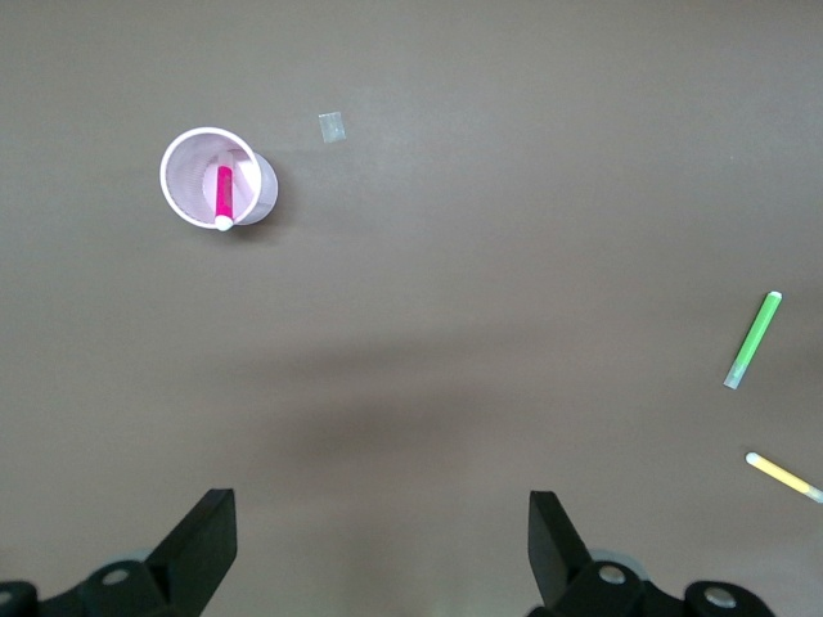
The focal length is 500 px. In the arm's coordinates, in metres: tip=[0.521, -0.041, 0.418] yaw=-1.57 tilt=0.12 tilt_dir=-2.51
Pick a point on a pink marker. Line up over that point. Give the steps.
Pink marker: pixel (224, 212)
Spot straight below the gripper: (379, 299)
Error right in the image ≈ -0.139 m
Error up in the image ≈ 0.101 m
Image right, in the arm's axes = (cos(yaw), sin(yaw)) = (cos(-1.57), sin(-1.57)) = (0.001, -1.000)
Image up, in the arm's axes = (-sin(yaw), cos(yaw)) = (1.000, 0.001)
Move = error right * image right + error up * image up = -0.139 * (0.001, -1.000) + 0.101 * (1.000, 0.001) = (0.101, 0.139) m
New position = tip + move = (0.521, -0.041) + (0.101, 0.139) = (0.622, 0.098) m
Distance to move = sqrt(0.101^2 + 0.139^2) = 0.172 m
Lined up before moving (within 0.02 m)? 0.172 >= 0.02, so no
